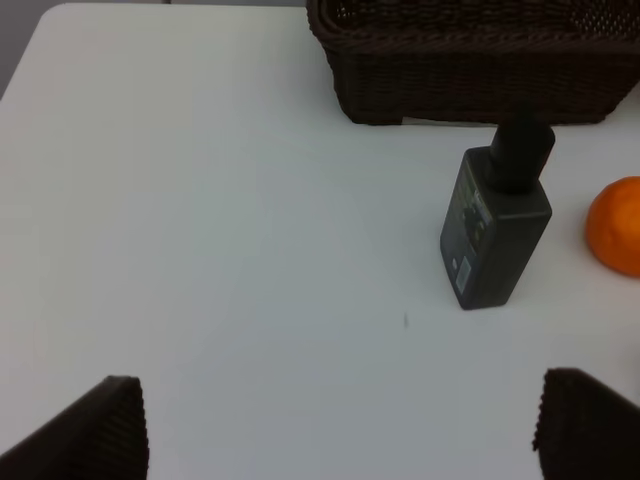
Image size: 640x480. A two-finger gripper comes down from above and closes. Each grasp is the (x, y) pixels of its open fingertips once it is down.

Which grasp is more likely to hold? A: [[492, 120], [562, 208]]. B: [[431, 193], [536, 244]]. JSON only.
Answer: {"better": "A", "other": "misses"}

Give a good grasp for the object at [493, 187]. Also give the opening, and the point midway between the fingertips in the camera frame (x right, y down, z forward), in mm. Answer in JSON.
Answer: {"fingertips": [[458, 154], [562, 197]], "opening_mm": 64, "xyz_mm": [112, -36, 361]}

